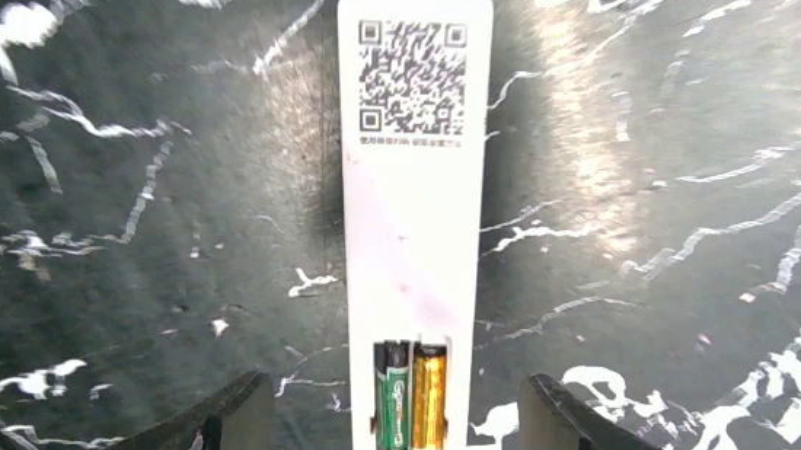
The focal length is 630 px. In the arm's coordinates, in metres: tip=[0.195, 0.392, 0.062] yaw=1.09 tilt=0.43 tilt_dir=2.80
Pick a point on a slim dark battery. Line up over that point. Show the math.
Slim dark battery: pixel (395, 385)
Where the gripper would land: (402, 323)
Gap right in the picture ≈ -0.002 m
Gap up in the picture ≈ -0.022 m
Picture right, in the arm's axes = (cos(yaw), sin(yaw)) = (cos(1.09), sin(1.09)) = (0.462, 0.887)
Picture up, in the arm's axes = (-sin(yaw), cos(yaw)) = (-0.887, 0.462)
Move = gap right * picture right + gap up * picture up = -0.002 * (0.462, 0.887) + (-0.022) * (-0.887, 0.462) = (0.019, -0.012) m
Goal = tip + move = (0.195, 0.392) + (0.019, -0.012) = (0.214, 0.380) m
Length of the move = sqrt(0.019^2 + (-0.012)^2) = 0.022 m
Lined up to begin with (within 0.02 m)? 0.022 >= 0.02, so no
